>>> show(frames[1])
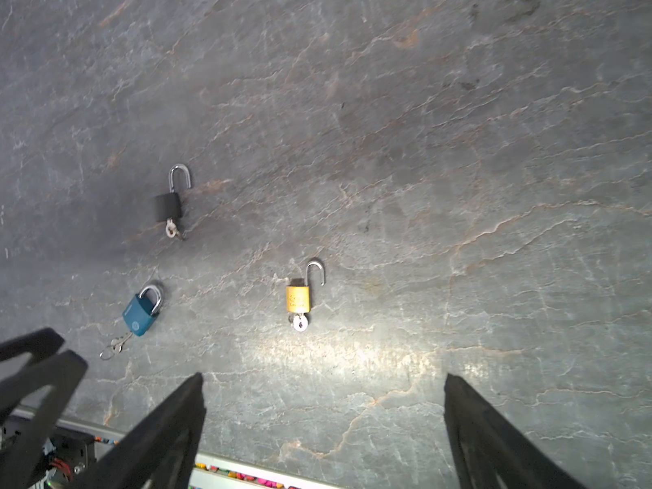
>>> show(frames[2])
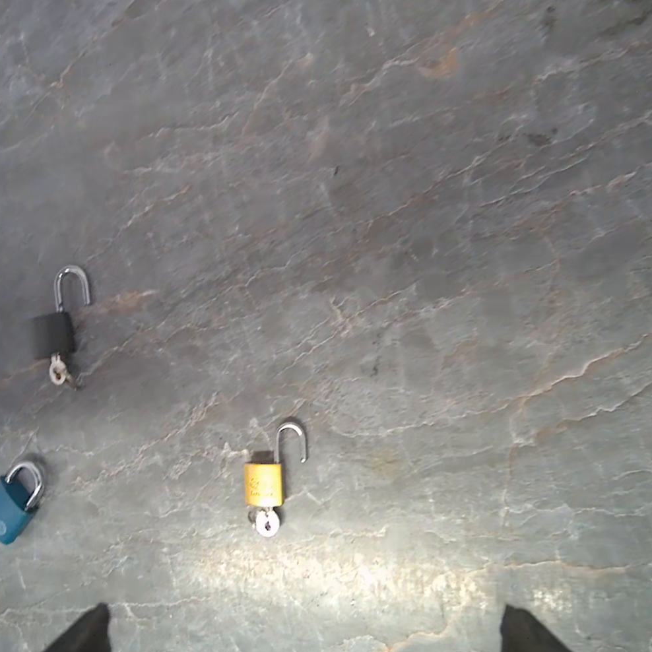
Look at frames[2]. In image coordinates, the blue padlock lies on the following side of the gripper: left.
